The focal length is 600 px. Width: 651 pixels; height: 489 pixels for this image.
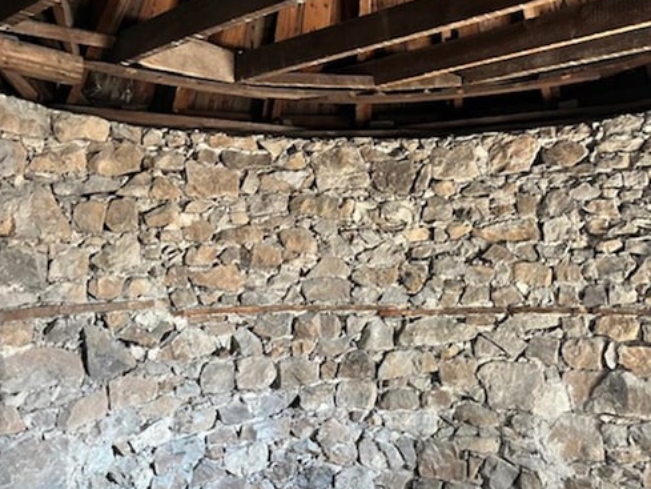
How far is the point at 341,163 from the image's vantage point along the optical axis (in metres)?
3.73

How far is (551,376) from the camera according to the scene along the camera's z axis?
134 inches

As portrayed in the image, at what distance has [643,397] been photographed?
3130 mm

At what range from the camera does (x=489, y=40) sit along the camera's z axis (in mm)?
2770

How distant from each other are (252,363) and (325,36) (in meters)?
1.94

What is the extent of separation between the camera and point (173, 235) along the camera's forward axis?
11.1 ft

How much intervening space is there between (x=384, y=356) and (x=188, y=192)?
1.55 metres

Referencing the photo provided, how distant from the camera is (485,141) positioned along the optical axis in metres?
3.58

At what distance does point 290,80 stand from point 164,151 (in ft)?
2.69

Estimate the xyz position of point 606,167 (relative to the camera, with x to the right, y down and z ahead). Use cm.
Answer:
(155, -43, 326)

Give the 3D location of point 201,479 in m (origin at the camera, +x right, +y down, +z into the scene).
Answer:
(-0.71, 1.34, 3.46)

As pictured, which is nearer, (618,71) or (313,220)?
(618,71)

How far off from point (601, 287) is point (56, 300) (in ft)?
9.40

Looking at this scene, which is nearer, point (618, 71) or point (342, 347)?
point (618, 71)

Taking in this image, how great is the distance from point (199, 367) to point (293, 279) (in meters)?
0.76

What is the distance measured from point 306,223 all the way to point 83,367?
1.49 metres

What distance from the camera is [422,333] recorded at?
12.1 ft

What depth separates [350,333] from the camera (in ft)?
12.3

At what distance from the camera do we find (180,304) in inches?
134

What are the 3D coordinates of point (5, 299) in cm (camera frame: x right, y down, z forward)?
(-148, 25, 279)
